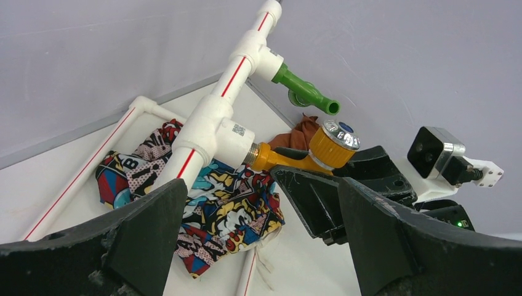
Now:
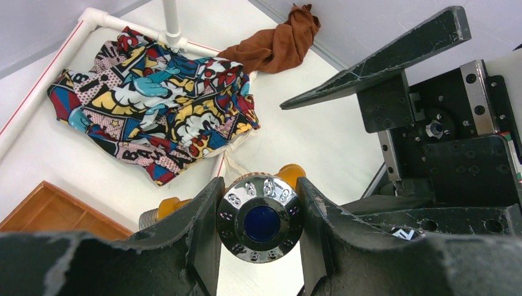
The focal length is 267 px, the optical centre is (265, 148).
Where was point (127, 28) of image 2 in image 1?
[174, 120]
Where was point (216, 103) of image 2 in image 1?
[246, 199]
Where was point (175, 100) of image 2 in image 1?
[213, 193]
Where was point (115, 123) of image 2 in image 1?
hidden
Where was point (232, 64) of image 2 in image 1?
hidden
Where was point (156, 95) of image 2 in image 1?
[199, 188]
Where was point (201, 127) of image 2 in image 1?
[237, 223]
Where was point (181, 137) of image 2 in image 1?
[220, 231]
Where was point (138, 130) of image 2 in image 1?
hidden
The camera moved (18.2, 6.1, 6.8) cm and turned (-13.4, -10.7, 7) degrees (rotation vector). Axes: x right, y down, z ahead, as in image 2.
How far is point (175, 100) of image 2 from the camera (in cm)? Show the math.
In image 1: (213, 193)
Lens distortion: small
With the camera's turn undone = (213, 193) rotated by (13.4, 10.7, -7) degrees = (266, 133)
Shift in x = 266 - 175 = 91 px
Pixels from centre = 266 - 265 = 1 px
Depth = (focal length * move right - pixels from centre * move ahead) / shift = (267 * 18.2 - 1 * 6.8) / 91 = (4859.4 - 6.8) / 91 = 4852.6 / 91 = 53.3 cm
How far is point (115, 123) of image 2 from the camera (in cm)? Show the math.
In image 1: hidden, so can't triangulate
Estimated depth ≈ 48.8 cm
